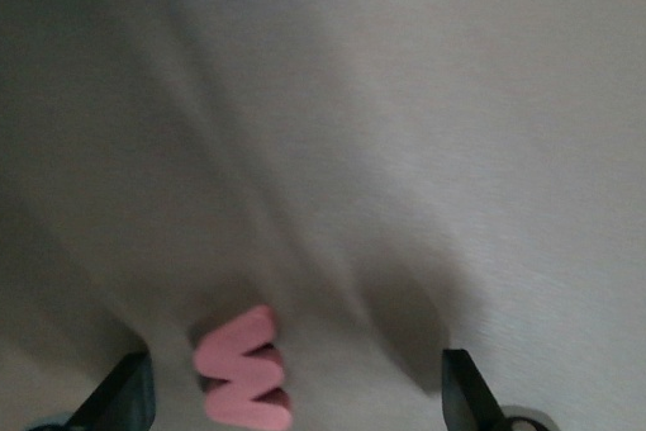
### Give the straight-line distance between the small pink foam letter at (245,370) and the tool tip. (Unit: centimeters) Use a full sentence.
From the fingertips, the distance to the small pink foam letter at (245,370) comes to 2.5 cm.

